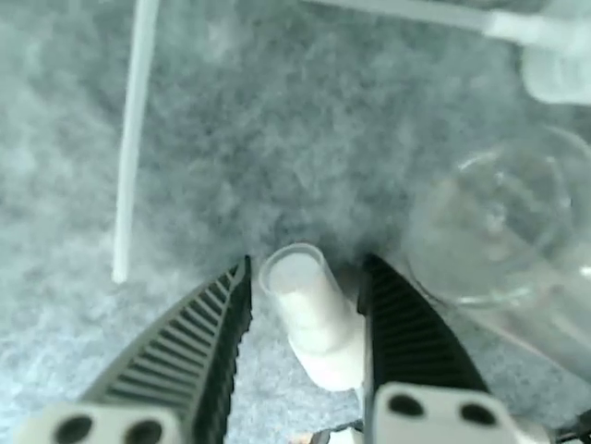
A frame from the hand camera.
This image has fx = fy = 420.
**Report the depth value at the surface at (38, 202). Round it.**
0.10 metres

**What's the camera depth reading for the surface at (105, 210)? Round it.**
0.10 metres

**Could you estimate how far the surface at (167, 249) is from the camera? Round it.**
0.11 metres

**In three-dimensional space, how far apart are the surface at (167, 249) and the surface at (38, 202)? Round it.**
0.03 metres

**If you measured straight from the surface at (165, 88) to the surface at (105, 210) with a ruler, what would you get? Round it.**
0.04 metres

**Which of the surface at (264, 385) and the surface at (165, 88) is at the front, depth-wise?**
the surface at (165, 88)

